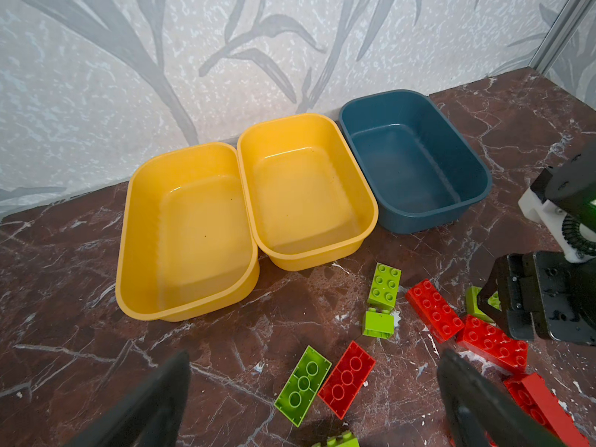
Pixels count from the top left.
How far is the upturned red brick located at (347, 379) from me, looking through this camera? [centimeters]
26.9 centimeters
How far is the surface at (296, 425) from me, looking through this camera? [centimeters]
25.0 centimeters
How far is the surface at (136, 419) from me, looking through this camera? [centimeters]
7.1 centimeters
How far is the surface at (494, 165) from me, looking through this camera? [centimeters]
41.5 centimeters
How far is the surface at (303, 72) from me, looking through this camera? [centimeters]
45.2 centimeters
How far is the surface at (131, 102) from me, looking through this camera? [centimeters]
41.6 centimeters
